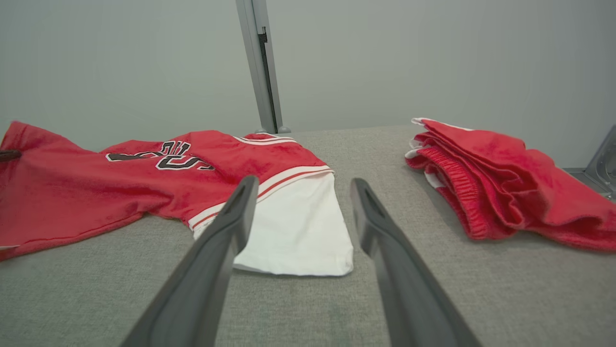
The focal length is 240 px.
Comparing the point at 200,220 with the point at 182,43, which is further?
the point at 182,43

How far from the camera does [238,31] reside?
1.842 feet

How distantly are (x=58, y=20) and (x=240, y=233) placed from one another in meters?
0.865

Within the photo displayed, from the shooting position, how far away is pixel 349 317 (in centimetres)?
15.4

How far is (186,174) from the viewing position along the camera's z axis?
10.32 inches

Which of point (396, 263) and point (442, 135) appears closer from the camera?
point (396, 263)

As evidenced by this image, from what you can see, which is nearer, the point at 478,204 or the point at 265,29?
the point at 478,204

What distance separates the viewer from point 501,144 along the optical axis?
0.245 metres

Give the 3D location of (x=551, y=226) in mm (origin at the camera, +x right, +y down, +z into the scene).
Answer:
(196, 44, 180)

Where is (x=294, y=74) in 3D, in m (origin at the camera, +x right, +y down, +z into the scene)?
(-0.033, -0.252, 0.614)

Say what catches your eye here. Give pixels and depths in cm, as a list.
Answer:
- white sleeve (298,227): 20.6 cm
- metal post (262,67): 61.5 cm

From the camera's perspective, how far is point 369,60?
586mm

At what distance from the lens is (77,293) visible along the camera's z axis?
0.578ft

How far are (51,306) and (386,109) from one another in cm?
70.1

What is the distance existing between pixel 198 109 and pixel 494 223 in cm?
71.1

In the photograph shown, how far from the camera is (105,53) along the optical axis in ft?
1.960

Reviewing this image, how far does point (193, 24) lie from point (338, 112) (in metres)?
0.421

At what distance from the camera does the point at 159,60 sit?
0.602m
